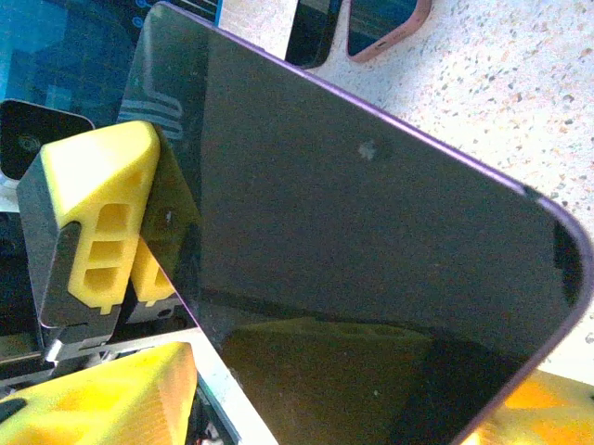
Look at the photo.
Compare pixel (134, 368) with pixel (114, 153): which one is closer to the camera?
pixel (134, 368)
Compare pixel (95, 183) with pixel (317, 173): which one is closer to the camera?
pixel (317, 173)
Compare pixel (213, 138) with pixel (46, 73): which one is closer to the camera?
pixel (213, 138)
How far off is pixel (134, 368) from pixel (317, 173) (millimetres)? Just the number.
56
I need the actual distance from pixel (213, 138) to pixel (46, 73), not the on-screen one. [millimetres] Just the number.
690
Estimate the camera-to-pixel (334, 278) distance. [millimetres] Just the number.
67
